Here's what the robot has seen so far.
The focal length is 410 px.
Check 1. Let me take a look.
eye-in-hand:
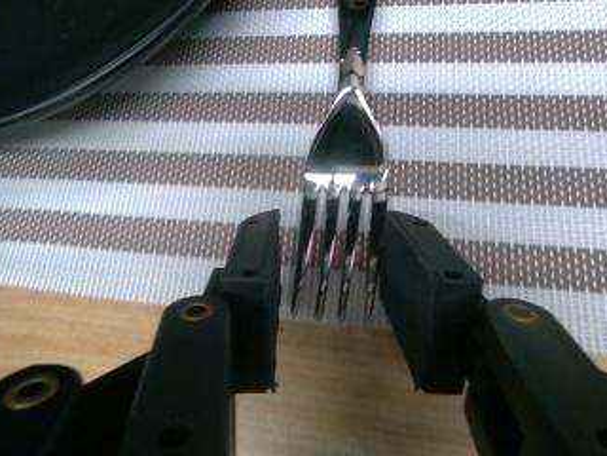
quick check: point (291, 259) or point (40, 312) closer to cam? point (291, 259)
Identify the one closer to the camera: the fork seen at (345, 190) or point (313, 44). fork seen at (345, 190)
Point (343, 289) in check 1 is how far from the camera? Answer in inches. 4.4
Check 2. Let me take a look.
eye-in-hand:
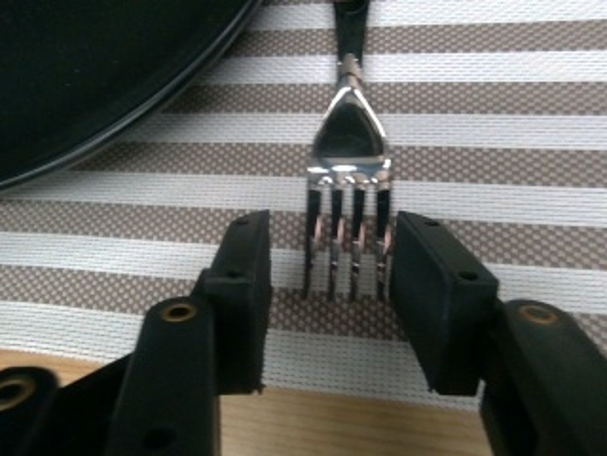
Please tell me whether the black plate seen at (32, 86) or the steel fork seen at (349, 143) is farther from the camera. black plate
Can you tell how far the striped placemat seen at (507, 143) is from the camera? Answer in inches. 4.8
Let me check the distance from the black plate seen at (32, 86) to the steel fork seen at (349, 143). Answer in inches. 4.4
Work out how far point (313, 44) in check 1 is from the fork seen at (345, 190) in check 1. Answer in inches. 2.6
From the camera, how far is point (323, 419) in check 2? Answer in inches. 4.1
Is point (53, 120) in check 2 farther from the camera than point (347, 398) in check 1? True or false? true
